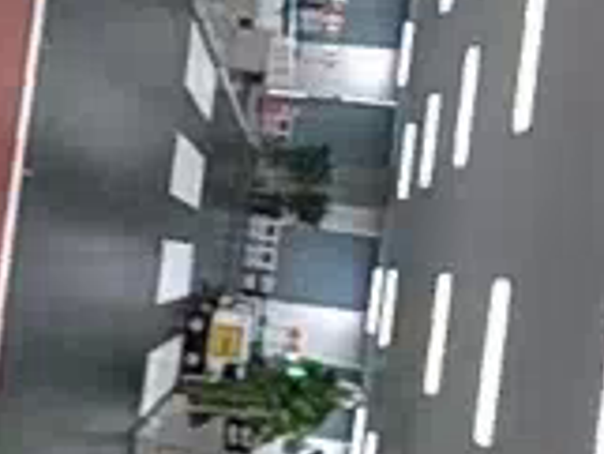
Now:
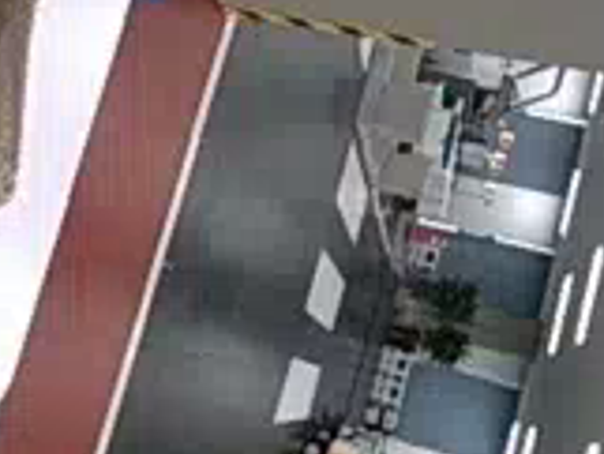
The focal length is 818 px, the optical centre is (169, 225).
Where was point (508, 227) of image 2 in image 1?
[352, 85]
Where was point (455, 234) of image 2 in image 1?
[304, 99]
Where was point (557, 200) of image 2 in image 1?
[393, 53]
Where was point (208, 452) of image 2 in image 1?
[97, 342]
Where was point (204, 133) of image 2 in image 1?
[43, 33]
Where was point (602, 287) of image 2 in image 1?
[439, 130]
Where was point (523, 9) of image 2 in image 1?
out of view
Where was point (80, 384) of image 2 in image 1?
out of view
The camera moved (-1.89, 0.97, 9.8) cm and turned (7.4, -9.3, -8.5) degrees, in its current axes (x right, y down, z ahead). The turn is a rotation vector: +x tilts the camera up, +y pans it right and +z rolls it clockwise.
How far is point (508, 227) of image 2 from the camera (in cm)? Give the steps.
In image 1: (352, 85)
Lens distortion: small
Without the rotation = (352, 85) rotated by (-7.4, 9.3, 8.5) degrees = (507, 227)
Parallax in x = 507 − 508 = -1 px, too small to triangulate
Depth by eye ≈ 1398.9 cm
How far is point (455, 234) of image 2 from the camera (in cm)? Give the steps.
In image 1: (304, 99)
Lens distortion: small
Without the rotation = (304, 99) rotated by (-7.4, 9.3, 8.5) degrees = (453, 234)
Parallax in x = 453 − 455 = -2 px, too small to triangulate
Depth by eye ≈ 1471.2 cm
